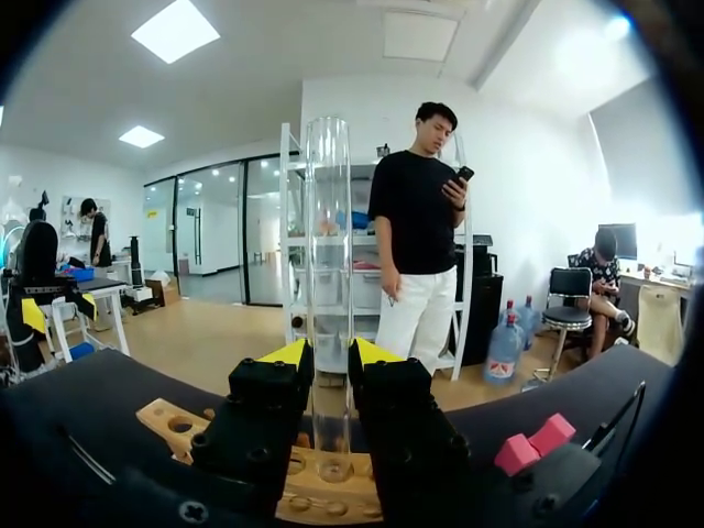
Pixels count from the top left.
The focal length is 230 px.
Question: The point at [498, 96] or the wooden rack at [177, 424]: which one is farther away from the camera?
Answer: the point at [498, 96]

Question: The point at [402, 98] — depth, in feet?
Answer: 5.5 feet

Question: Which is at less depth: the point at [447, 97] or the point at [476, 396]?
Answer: the point at [476, 396]

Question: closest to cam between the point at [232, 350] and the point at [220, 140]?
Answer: the point at [232, 350]

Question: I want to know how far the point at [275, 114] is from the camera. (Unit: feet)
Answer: 8.0 feet

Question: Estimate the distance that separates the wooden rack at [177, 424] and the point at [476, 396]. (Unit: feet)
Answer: 5.2 feet

